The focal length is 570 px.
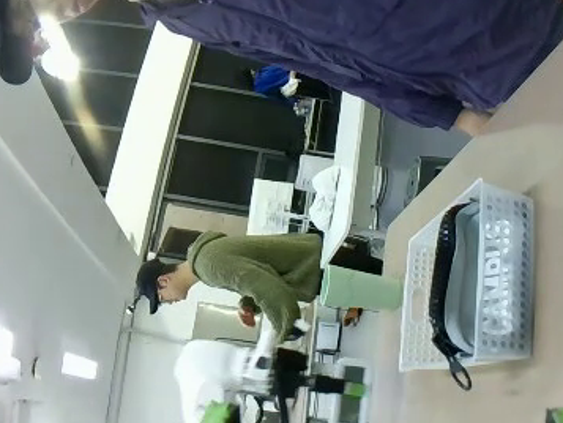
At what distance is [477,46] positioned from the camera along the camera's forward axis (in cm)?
71.8

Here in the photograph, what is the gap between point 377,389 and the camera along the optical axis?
1219mm

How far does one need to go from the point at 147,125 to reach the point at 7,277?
3065 millimetres

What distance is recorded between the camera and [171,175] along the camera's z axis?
584.6 centimetres

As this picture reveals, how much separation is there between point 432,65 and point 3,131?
8.607ft

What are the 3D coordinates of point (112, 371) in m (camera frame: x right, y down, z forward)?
(-1.604, 1.461, 5.045)

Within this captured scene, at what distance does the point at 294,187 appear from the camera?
5.302m

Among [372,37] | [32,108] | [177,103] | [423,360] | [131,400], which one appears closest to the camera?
[372,37]

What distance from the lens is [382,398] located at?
3.826 feet

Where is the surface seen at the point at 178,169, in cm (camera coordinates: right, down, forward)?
(-106.7, -43.5, 585.8)

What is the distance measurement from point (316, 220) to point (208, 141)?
347.4 cm

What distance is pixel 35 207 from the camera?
3257 mm

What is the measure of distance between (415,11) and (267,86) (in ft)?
16.187

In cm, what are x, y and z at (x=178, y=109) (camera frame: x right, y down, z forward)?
(-108.8, -106.6, 589.0)

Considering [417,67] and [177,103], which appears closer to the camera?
[417,67]

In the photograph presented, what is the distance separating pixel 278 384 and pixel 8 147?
7.976ft

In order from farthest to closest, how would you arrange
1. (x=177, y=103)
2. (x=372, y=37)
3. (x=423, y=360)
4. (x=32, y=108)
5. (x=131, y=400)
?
(x=177, y=103)
(x=131, y=400)
(x=32, y=108)
(x=423, y=360)
(x=372, y=37)

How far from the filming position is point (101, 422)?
4.776 m

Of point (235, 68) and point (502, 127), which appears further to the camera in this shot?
point (235, 68)

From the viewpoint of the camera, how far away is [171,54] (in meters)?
5.832

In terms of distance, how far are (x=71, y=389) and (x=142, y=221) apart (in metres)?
2.002

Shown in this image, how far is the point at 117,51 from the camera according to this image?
17.256 ft

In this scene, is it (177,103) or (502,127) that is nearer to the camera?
(502,127)
